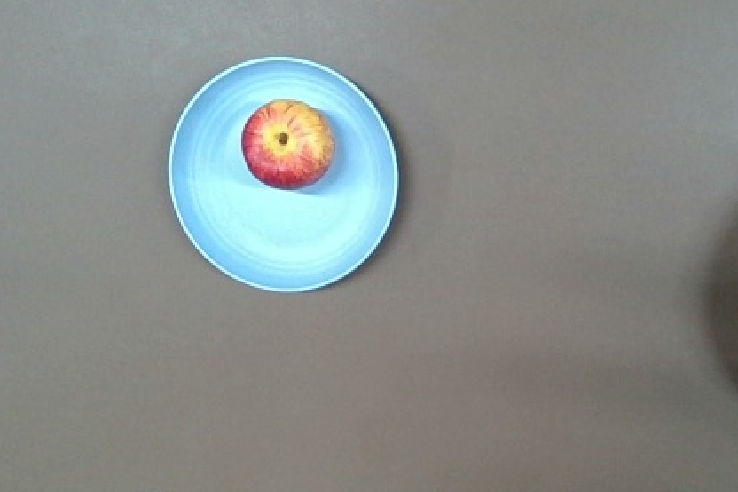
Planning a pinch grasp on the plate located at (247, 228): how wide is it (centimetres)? approximately 19.9 cm
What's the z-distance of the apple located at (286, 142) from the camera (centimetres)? approximately 53.8 cm
